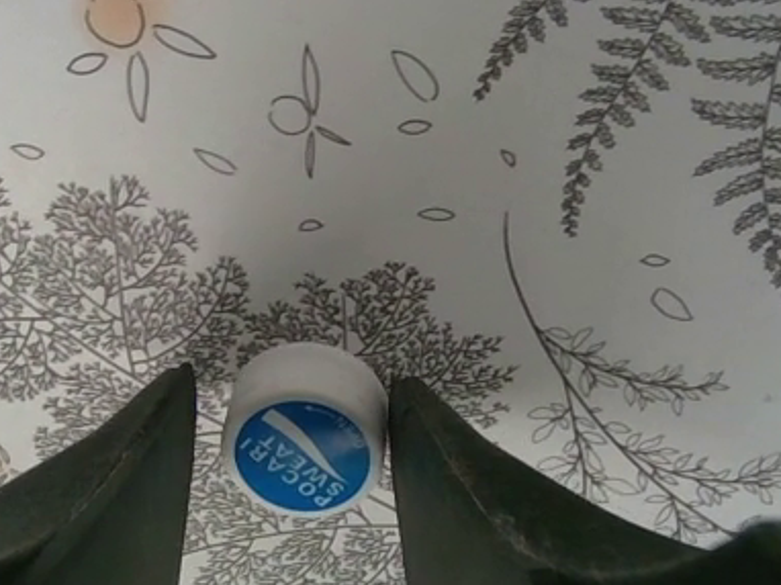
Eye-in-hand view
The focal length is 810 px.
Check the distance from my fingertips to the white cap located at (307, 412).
About 0.011 m.

